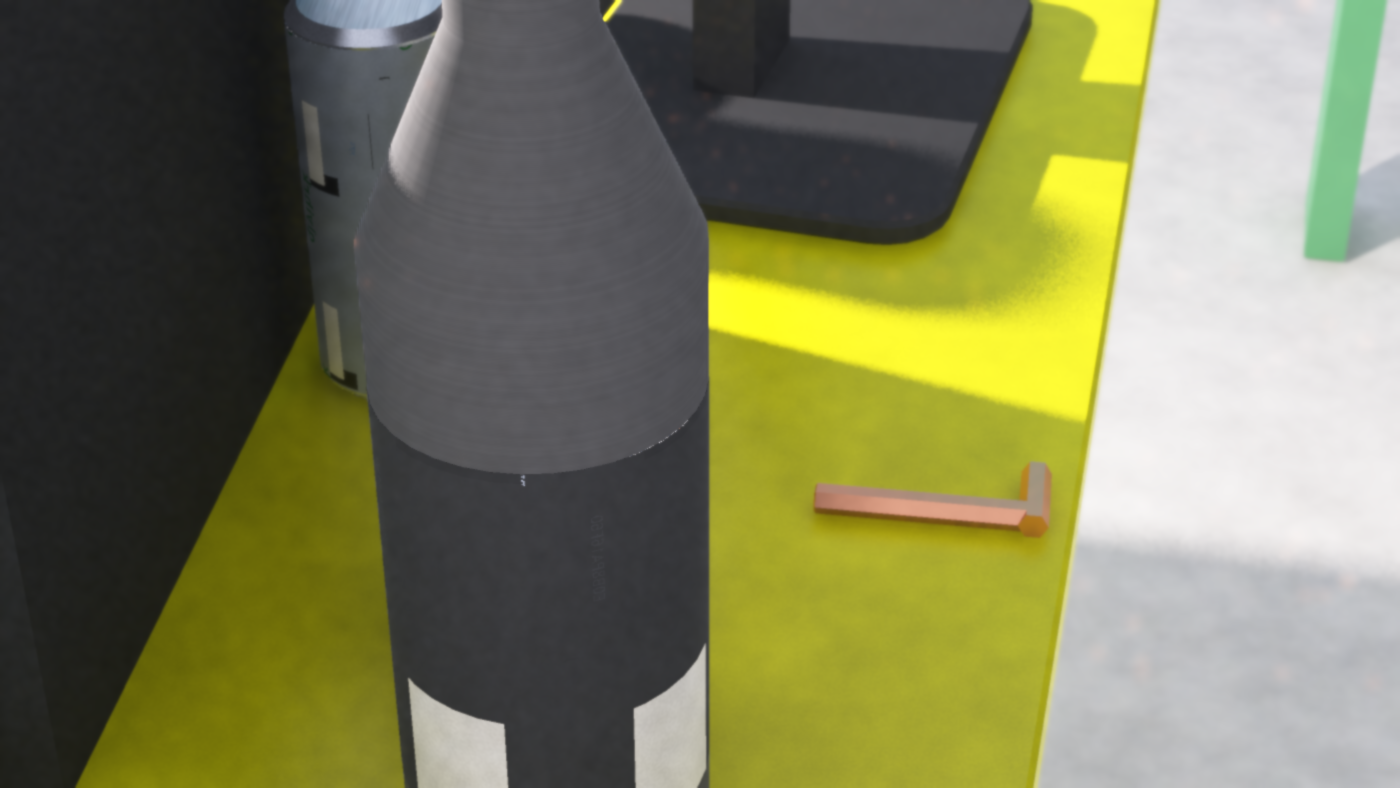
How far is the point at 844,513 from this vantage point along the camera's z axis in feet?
2.470

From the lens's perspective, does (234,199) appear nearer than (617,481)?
No

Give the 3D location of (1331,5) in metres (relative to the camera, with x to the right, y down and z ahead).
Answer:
(0.757, -0.466, 2.951)

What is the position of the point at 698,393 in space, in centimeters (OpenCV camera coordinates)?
(0.0, 0.0, 53.5)

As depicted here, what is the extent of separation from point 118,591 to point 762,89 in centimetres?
38.8

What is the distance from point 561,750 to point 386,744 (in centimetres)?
12.2

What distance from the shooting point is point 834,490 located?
75.2cm

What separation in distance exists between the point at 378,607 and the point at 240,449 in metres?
0.094

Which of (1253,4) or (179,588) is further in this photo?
(1253,4)

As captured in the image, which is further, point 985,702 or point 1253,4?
point 1253,4

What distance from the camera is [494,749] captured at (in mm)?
562

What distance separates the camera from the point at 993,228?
0.900 meters

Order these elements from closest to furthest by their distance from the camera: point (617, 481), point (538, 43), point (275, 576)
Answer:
1. point (538, 43)
2. point (617, 481)
3. point (275, 576)

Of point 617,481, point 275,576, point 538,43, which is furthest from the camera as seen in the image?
point 275,576

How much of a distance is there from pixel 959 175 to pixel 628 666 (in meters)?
0.405

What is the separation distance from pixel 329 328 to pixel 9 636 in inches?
7.99

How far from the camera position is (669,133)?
37.04 inches

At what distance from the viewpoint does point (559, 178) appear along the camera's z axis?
49.2 cm

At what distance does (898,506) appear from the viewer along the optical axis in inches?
29.45

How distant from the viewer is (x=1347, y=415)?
2229 mm

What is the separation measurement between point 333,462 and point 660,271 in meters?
0.296

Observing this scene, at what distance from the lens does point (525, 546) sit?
52.7 centimetres

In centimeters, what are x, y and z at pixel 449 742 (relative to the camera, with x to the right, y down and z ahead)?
(-5.8, 8.0, 56.8)
